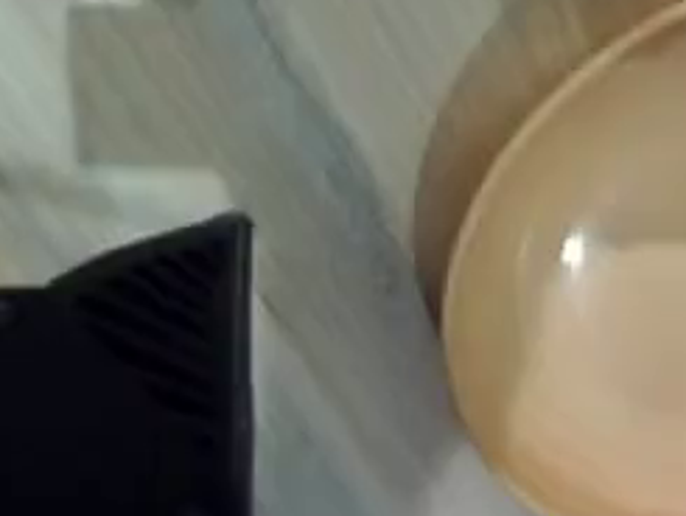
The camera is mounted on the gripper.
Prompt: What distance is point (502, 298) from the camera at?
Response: It's roughly 29.1 cm from the lens.

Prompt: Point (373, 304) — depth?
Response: That's 29.3 cm.

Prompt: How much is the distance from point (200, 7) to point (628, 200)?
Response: They're about 12.5 cm apart.

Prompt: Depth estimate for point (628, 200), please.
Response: 28.1 cm from the camera.

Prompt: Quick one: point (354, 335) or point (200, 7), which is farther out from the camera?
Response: Point (354, 335) lies farther out.

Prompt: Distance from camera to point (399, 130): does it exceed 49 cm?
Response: No

